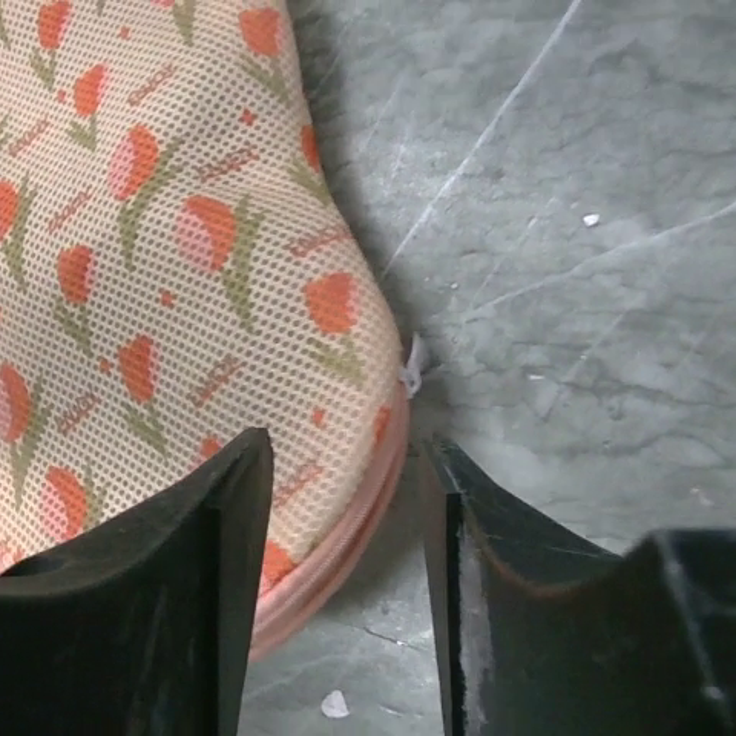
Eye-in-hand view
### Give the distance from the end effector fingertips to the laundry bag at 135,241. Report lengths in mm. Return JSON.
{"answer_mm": 127}

